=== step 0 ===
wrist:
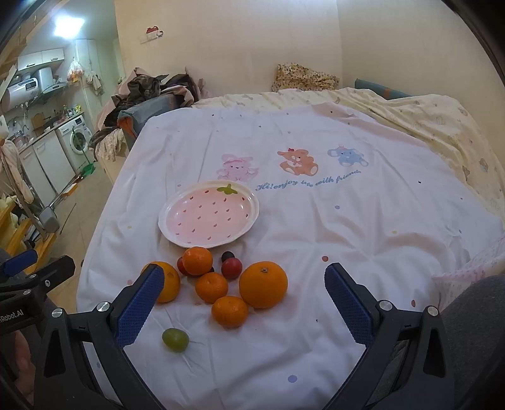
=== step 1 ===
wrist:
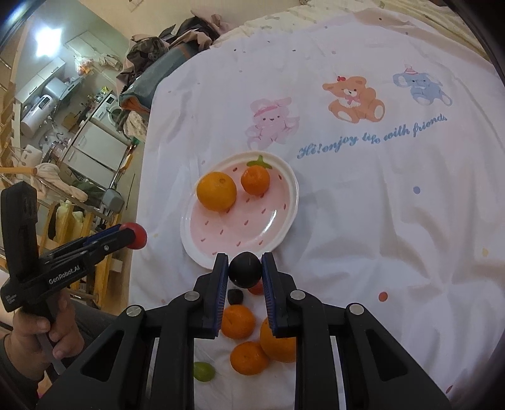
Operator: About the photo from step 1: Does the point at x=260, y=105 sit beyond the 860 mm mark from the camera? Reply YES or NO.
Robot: NO.
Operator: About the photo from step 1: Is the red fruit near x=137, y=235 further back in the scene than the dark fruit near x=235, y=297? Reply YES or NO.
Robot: NO.
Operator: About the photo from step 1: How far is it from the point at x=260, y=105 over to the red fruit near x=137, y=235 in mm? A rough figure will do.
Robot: Roughly 350 mm.
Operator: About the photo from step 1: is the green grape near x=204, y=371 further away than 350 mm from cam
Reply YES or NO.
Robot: NO.
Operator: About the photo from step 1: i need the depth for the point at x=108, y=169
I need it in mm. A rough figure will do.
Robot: Roughly 2046 mm.
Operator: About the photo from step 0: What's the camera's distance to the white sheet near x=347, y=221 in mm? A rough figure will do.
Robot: Roughly 326 mm.
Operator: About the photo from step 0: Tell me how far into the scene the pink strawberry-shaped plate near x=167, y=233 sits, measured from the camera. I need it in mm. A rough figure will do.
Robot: Roughly 329 mm.
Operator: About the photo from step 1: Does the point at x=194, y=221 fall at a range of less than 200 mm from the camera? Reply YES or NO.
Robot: NO.
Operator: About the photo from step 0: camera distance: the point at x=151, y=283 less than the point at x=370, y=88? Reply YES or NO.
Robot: YES.
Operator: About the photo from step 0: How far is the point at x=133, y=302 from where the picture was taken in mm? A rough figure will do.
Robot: Roughly 70 mm.
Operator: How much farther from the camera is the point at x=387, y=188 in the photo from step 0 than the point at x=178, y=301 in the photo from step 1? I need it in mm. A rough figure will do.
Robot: 286 mm.
